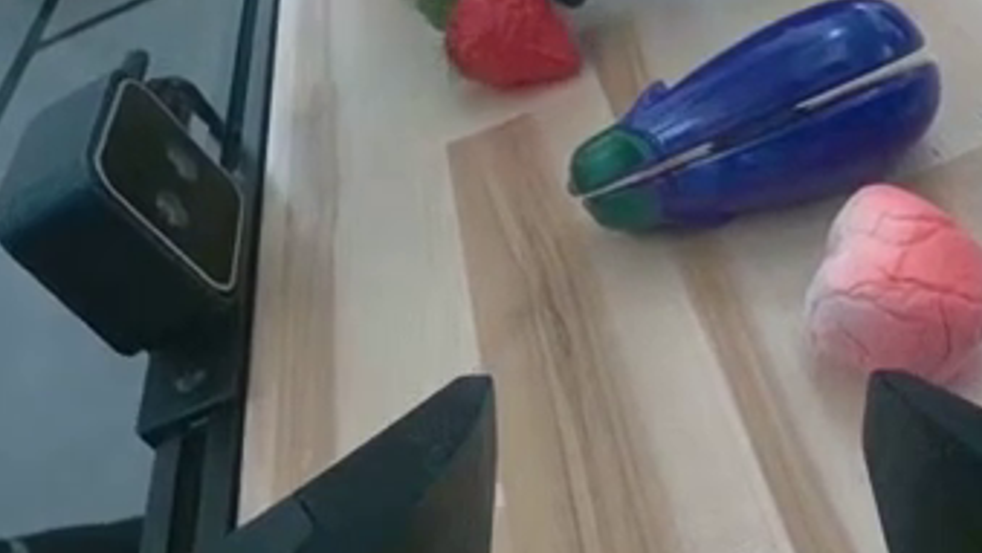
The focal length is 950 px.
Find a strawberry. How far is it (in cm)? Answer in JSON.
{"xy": [511, 47], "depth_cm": 24.3}
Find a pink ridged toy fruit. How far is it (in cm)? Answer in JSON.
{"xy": [902, 288], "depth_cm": 14.0}
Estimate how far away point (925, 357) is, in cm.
14.2
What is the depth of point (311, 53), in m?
0.309
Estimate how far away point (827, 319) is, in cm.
14.8
